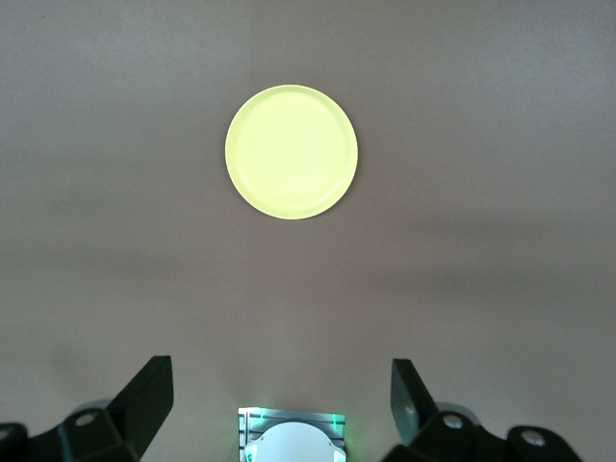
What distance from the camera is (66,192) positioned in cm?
56.8

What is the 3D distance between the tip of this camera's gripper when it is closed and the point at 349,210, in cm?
41.1

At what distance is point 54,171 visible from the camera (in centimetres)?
55.9

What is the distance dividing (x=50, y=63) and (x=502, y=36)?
2.014ft

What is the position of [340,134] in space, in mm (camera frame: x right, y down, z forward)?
(42, -138, 521)

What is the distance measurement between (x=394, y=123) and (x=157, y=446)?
0.726 m

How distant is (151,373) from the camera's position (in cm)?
13.1

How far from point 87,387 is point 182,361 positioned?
0.643ft

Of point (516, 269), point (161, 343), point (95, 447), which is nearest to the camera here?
point (95, 447)

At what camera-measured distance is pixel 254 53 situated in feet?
1.637

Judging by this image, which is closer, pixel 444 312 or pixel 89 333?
pixel 444 312

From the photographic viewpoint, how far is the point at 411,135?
0.522 m

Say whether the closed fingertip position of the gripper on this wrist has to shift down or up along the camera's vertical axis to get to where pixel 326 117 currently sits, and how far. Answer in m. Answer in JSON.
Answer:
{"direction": "up", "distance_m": 0.218}

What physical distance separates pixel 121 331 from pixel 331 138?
0.481 m

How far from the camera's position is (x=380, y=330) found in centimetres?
61.6

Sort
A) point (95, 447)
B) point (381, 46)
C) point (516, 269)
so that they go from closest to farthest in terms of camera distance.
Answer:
point (95, 447) → point (381, 46) → point (516, 269)

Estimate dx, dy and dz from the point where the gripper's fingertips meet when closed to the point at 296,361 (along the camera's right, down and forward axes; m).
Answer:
(-0.013, 0.163, 0.478)

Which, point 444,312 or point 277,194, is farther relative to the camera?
point 444,312

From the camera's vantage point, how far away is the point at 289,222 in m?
0.568

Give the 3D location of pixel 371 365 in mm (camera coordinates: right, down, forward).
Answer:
(104, 228, 638)

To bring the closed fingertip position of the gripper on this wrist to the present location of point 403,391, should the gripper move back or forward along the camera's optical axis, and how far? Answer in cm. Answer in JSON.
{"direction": "back", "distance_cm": 3.7}

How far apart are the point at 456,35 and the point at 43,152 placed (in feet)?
1.998

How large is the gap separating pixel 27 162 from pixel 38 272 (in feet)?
0.600

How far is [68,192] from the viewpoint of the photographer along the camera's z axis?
56.7 centimetres

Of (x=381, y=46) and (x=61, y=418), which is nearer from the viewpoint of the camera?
(x=381, y=46)

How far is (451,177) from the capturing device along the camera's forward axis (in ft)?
1.762

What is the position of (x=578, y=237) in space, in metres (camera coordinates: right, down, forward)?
(0.404, 0.007, 0.555)
